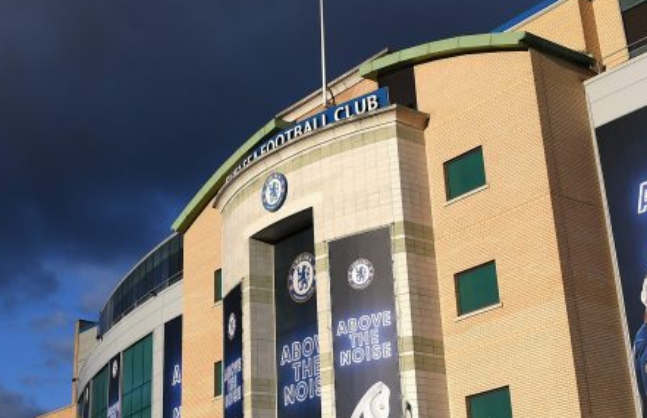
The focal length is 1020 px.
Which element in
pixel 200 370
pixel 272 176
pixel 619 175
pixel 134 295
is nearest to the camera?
pixel 619 175

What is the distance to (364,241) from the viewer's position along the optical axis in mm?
45459

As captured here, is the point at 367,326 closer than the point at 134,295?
Yes

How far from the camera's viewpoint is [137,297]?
7488cm

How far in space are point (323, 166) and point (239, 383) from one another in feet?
37.2

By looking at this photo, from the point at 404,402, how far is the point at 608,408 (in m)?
8.29

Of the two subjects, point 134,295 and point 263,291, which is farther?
point 134,295

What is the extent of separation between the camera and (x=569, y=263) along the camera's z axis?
3997 centimetres

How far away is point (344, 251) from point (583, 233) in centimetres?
1084

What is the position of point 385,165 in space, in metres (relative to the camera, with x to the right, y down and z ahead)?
(2.78, -1.98, 45.85)

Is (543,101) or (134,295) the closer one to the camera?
(543,101)

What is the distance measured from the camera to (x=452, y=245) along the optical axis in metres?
44.3

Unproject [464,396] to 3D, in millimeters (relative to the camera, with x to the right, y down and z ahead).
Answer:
(5772, 7644, 42061)

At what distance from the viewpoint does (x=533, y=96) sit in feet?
139

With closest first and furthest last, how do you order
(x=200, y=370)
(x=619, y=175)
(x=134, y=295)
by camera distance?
(x=619, y=175) < (x=200, y=370) < (x=134, y=295)

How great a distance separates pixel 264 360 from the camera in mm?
49953

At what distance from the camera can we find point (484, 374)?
136 feet

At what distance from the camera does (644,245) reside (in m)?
39.8

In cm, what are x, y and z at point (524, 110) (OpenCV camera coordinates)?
(851, -415, 4260)

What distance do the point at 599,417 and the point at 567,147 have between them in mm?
11188

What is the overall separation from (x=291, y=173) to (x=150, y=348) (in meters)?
25.2

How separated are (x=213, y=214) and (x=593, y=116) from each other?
85.4ft

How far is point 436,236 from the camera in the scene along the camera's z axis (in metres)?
45.2
